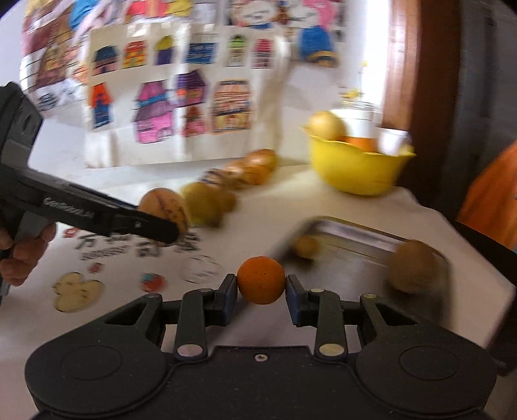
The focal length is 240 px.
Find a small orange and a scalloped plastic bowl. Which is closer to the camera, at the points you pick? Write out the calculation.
Small orange: pixel (261, 277), depth ≈ 13.3 cm
Scalloped plastic bowl: pixel (354, 171), depth ≈ 36.4 cm
Comparison: 13.3 < 36.4
Closer to the camera: small orange
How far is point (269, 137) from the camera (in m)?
0.463
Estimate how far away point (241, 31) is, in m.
0.324
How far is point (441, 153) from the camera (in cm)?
49.9
